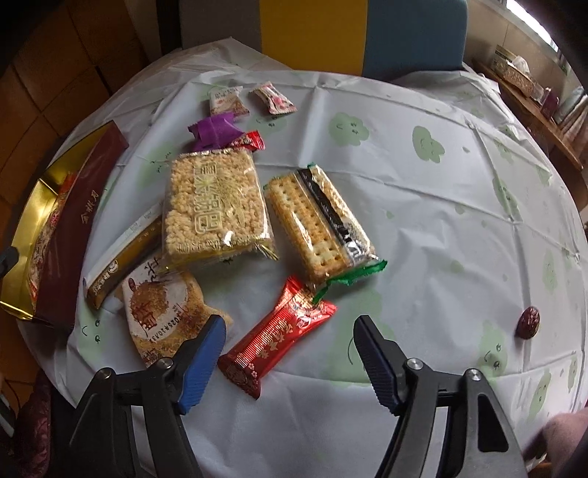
estimated 3D distance, point (395,393) to point (187,297)	4.8 inches
3D dist point (99,214) to point (304,250)	9.5 inches
range offset point (466,164) behind point (395,393)	5.1 inches
point (99,214) compared to point (304,250), nearer	point (304,250)
point (198,321)–point (466,164) distance	12.4 inches
farther target (point (198,321), point (365,133))	point (365,133)
point (187,297) depth (from camera)	5.1 inches
